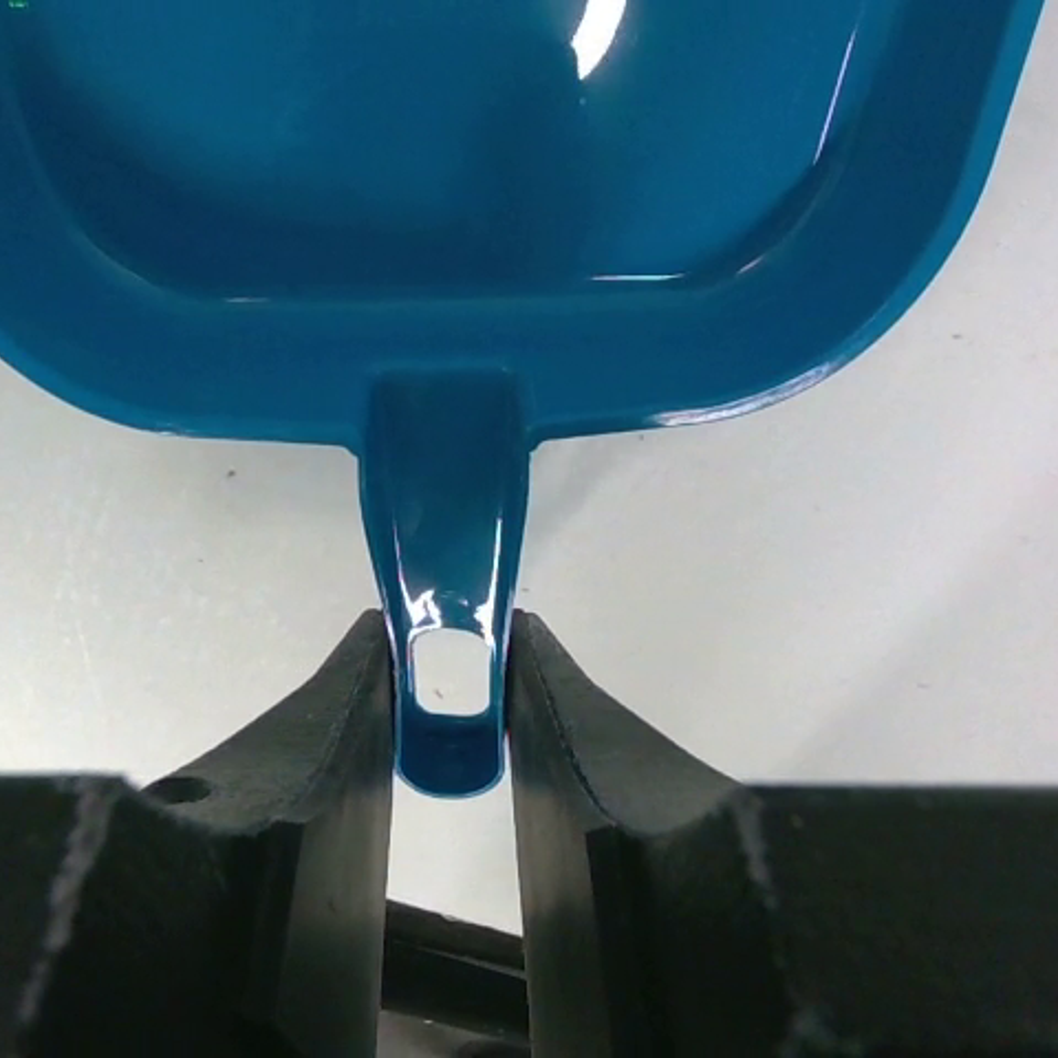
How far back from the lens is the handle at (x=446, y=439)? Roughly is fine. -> 4 inches
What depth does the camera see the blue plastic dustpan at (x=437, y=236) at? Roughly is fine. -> 4 inches
